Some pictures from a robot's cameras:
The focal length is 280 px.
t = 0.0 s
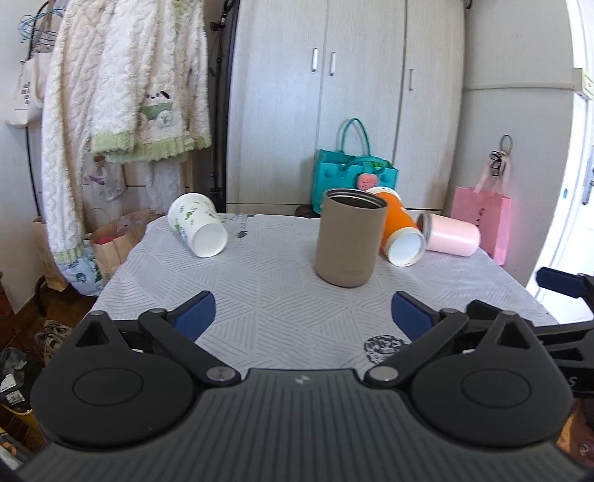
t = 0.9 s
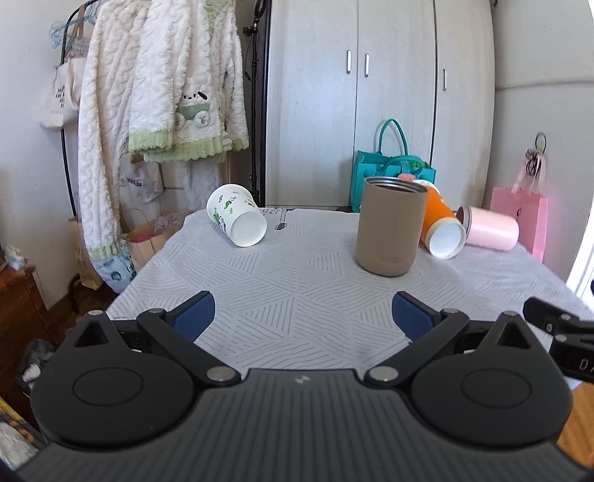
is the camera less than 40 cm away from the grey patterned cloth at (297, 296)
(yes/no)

Yes

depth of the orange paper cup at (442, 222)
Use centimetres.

~33.8 cm

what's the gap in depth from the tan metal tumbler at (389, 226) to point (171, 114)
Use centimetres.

~29.7 cm

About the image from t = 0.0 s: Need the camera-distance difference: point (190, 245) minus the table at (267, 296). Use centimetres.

~4.4 cm

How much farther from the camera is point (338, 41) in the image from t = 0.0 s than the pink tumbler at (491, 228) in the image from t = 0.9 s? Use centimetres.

53.0 cm

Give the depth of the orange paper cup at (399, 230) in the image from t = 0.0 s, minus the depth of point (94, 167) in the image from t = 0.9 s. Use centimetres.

-28.1 cm

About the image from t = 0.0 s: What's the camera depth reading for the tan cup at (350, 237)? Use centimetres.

~29.4 cm

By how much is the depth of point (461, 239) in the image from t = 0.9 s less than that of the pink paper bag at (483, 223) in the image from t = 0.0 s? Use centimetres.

56.3 cm

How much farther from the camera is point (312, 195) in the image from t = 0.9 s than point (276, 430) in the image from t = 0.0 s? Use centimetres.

107.2 cm

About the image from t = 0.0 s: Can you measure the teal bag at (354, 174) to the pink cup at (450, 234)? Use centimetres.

~54.5 cm

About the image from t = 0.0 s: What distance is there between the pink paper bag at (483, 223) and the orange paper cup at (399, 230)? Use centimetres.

~78.6 cm

